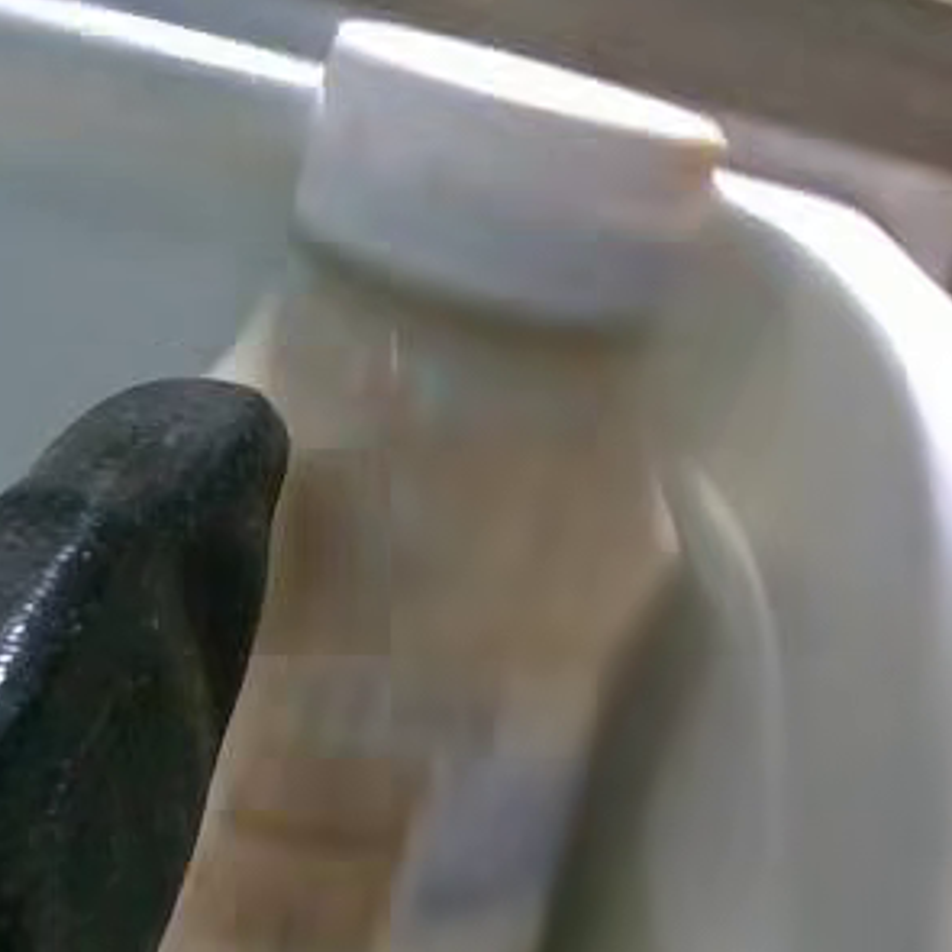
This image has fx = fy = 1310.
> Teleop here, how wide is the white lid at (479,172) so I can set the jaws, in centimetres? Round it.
Approximately 2 cm.
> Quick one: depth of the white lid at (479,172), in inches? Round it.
Approximately 4 in.
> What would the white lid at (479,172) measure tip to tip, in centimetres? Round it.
Approximately 3 cm.
